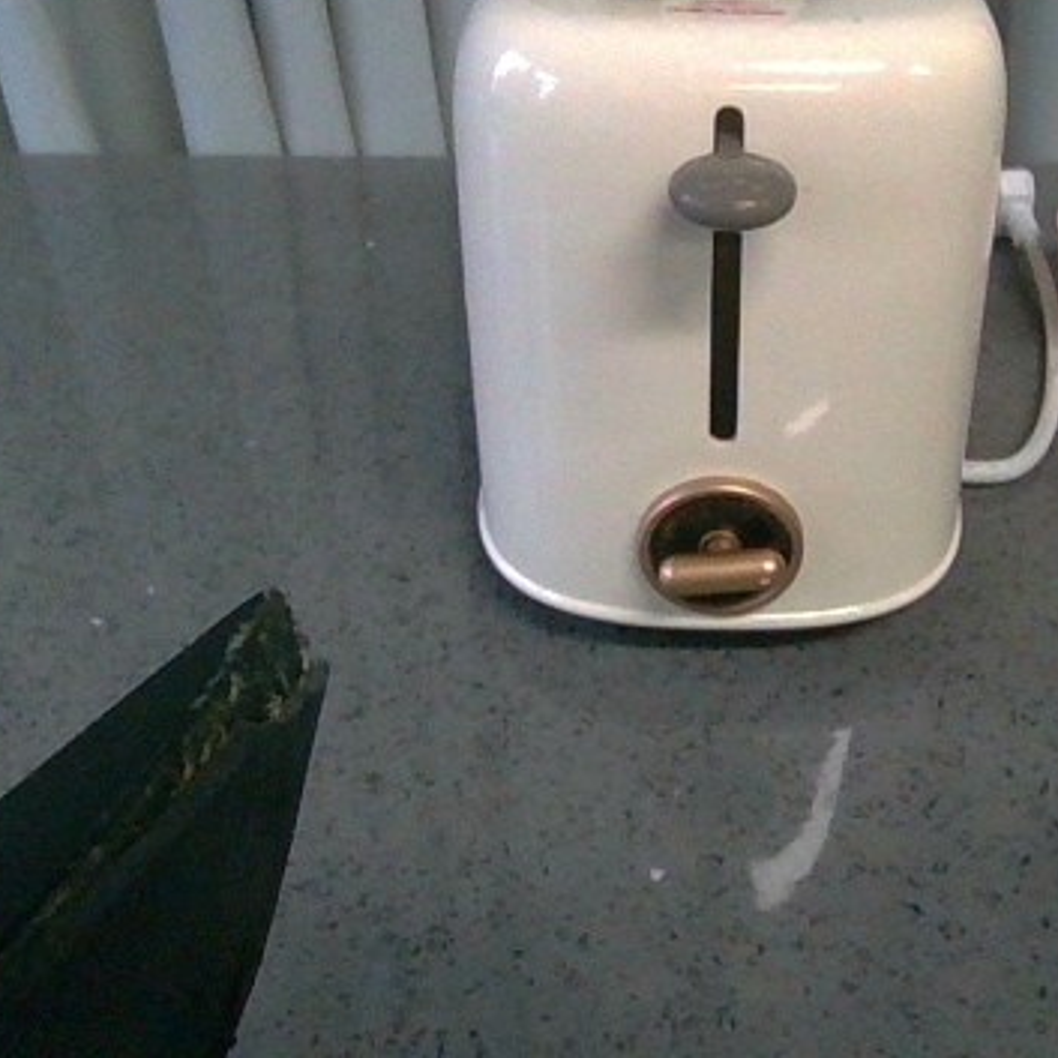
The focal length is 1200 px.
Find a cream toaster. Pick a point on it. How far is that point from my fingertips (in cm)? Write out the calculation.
Where the fingertips would meet: at (778, 608), depth ≈ 10.2 cm
Cream toaster: at (729, 181), depth ≈ 22.5 cm
Ahead = object depth - fingertip depth = 22.5 - 10.2 = 12.3 cm
Right of the fingertips ≈ 0.2 cm
Down from the fingertips ≈ -5.4 cm
Straight-line distance = √(ahead² + right² + down²) = √(12.3² + 0.2² + (-5.4)²) = 13.4 cm
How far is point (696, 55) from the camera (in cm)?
24.4
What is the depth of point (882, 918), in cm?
24.9
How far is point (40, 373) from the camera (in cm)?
45.1
